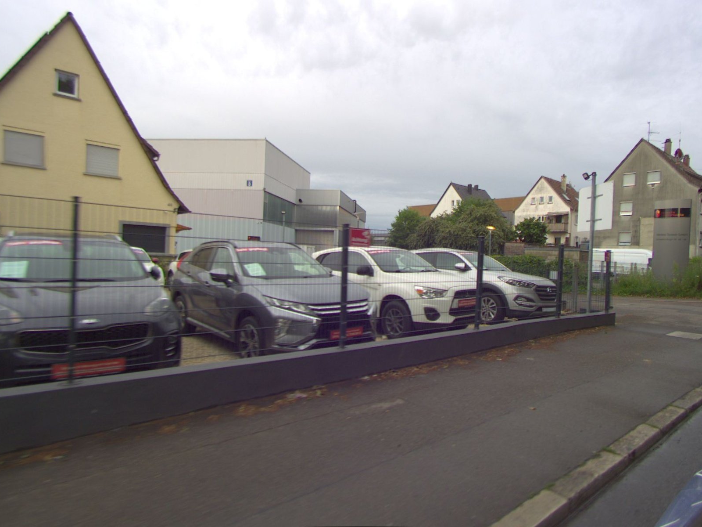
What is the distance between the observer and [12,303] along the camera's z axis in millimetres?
3694

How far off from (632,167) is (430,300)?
4456 centimetres

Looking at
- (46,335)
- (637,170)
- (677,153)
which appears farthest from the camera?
(677,153)

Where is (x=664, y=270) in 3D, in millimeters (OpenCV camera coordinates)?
(13658, 296, 18706)

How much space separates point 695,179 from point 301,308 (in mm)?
46091

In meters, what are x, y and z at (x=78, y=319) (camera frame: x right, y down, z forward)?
(-2.28, 0.45, 3.69)

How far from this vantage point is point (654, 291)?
17.4m

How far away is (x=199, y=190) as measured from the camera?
4374cm

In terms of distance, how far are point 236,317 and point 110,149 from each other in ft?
52.6

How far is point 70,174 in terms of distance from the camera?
1757cm

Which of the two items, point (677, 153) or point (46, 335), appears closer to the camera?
point (46, 335)

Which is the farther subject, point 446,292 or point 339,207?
point 339,207

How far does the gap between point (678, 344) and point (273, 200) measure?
41.7 m

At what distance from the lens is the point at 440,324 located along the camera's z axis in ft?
22.6

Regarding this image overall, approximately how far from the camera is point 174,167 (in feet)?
145

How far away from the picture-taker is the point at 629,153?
41.8 metres

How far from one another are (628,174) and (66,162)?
1810 inches

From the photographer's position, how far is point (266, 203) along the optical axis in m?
43.7

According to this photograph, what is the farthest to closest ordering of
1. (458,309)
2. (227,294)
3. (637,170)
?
(637,170)
(458,309)
(227,294)

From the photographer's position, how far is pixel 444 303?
6.97 m

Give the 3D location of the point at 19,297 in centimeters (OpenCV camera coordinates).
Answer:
(-280, 28, 375)

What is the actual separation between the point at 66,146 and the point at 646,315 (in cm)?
2062

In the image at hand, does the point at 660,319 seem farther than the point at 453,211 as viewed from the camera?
No
